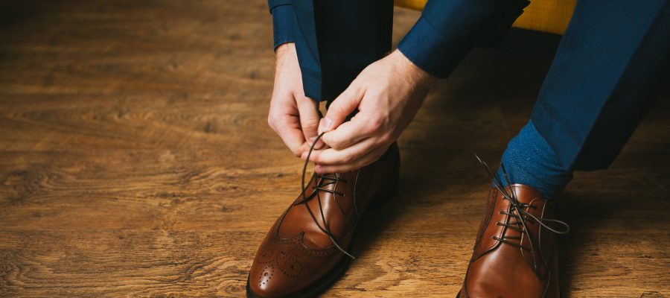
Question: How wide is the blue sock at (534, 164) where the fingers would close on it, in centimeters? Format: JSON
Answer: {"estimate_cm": 9.0}

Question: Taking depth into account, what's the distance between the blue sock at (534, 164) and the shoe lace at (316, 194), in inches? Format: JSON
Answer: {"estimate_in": 11.5}

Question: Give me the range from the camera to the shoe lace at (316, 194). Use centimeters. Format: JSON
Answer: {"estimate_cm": 102.6}

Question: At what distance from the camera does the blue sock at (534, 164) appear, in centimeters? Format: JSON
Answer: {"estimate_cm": 94.1}

